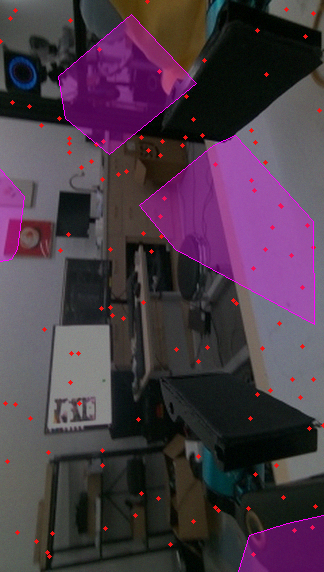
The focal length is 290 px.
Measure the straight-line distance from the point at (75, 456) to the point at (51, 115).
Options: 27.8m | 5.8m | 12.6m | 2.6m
2.6m
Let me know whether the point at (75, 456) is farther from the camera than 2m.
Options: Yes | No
Yes
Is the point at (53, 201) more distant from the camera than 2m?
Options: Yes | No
Yes
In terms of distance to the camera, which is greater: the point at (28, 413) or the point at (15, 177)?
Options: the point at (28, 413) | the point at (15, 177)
the point at (15, 177)
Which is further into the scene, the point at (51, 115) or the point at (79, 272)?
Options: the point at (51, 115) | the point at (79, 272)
the point at (79, 272)
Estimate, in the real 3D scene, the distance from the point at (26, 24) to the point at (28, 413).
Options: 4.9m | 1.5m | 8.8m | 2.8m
4.9m
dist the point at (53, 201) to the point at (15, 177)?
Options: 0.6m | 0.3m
0.6m
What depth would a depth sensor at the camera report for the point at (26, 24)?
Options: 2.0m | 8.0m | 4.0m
4.0m
